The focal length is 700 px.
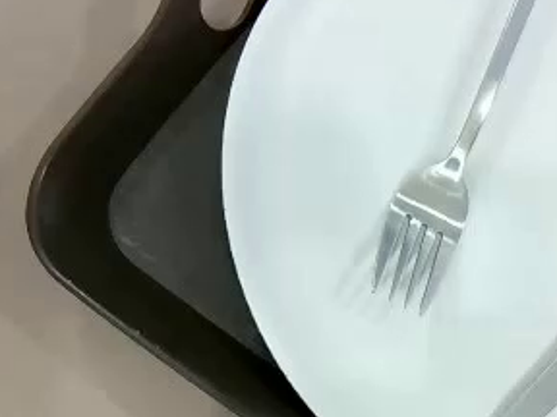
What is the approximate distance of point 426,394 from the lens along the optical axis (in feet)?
0.751

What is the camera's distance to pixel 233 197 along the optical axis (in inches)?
8.95

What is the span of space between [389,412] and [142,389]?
85 mm

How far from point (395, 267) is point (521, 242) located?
0.167 feet

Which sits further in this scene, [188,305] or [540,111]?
[540,111]

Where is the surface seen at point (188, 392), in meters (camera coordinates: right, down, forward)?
(-0.032, 0.063, 0.237)

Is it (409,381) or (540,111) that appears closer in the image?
(409,381)

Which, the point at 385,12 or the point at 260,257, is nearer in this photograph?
the point at 260,257

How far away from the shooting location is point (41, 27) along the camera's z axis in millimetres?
255

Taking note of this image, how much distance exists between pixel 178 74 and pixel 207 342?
95mm

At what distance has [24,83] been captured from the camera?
0.824 feet

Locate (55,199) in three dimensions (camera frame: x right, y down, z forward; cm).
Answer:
(-7.3, -0.3, 22.2)

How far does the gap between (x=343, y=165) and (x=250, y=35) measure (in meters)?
0.055

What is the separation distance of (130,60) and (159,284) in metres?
0.077

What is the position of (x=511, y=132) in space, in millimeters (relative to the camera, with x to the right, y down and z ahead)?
(88, -30, 255)

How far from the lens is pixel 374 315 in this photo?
0.234 meters

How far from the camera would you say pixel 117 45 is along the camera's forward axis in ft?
0.843

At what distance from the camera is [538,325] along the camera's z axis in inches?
9.56

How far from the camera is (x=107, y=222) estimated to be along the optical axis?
24.4 centimetres

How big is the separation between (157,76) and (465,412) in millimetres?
158

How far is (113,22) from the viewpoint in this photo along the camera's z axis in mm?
258
